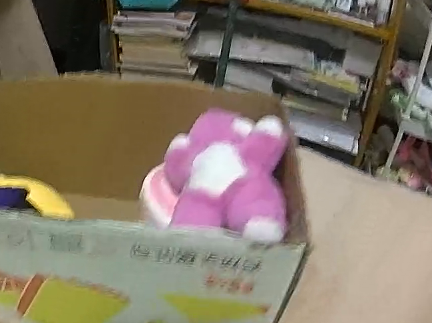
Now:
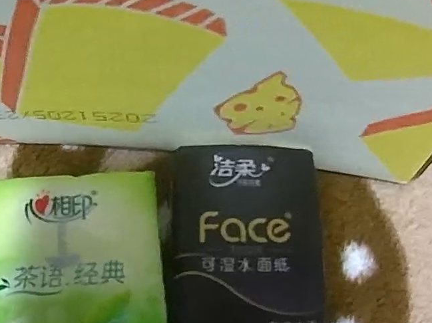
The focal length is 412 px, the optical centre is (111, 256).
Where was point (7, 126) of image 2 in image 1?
[18, 322]
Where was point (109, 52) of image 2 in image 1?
[75, 302]
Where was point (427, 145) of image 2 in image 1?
out of view
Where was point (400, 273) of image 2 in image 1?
out of view
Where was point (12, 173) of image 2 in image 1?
out of view
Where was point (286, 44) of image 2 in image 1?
[158, 308]
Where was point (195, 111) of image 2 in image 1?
out of view
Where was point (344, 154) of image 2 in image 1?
out of view
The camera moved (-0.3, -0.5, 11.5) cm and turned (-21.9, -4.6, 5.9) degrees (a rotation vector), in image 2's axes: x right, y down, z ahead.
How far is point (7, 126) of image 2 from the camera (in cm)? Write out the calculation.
Same point in image 1: (18, 322)
Lens distortion: too large to triangulate
Estimated depth: about 14.0 cm
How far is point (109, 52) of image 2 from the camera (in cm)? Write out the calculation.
Same point in image 1: (75, 302)
Lens distortion: too large to triangulate
Estimated depth: about 9.7 cm
